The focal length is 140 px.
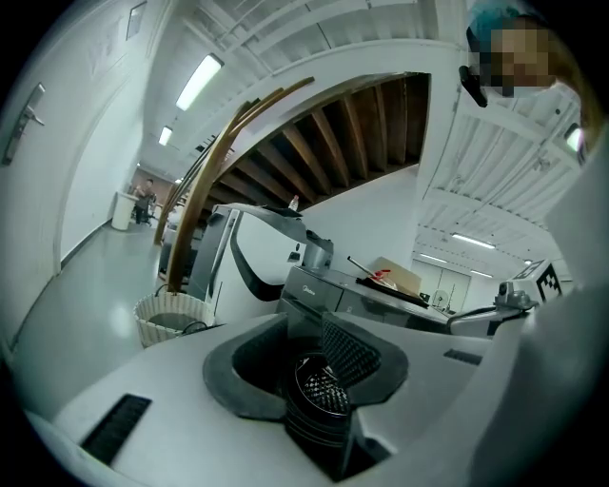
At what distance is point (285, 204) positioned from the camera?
2067mm

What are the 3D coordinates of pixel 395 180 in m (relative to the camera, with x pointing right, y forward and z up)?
(1.211, 1.658, 0.844)

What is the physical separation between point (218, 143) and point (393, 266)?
237.1 cm

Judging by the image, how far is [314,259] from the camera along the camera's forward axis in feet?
4.670

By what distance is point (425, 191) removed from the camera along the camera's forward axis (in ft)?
5.963

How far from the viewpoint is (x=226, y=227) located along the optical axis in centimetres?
79.8

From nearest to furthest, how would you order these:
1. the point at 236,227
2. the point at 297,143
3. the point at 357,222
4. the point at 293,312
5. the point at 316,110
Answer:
the point at 293,312 < the point at 236,227 < the point at 316,110 < the point at 297,143 < the point at 357,222

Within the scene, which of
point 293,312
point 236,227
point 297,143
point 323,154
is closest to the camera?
point 293,312

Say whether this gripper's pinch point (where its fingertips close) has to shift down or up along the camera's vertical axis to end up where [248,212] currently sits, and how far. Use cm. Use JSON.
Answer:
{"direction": "up", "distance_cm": 22.7}

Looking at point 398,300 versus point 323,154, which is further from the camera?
point 323,154

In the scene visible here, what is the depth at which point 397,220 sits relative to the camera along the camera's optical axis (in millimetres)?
1619

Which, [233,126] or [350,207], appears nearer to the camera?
[233,126]

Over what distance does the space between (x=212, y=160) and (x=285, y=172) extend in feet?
2.571

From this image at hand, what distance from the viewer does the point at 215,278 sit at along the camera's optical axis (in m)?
0.744

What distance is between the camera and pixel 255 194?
67.12 inches

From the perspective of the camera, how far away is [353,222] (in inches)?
72.45

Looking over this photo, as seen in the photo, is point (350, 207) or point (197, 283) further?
point (350, 207)

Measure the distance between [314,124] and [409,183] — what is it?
1.458m

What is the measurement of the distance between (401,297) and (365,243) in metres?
1.292

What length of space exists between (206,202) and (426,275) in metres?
7.453

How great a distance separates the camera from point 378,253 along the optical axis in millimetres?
1674

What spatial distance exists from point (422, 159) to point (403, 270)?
4.447 ft

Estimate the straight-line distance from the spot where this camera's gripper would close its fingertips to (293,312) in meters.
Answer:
0.387

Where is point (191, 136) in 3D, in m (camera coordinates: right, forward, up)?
(-2.504, 2.231, 2.353)

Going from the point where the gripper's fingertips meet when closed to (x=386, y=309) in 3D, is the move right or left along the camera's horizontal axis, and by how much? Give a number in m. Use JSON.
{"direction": "right", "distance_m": 0.204}

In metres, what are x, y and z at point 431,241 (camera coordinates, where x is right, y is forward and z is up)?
(4.116, 3.800, 0.055)

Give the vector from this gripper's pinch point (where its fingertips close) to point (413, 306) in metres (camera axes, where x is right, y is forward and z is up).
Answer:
(0.351, 0.278, -0.160)
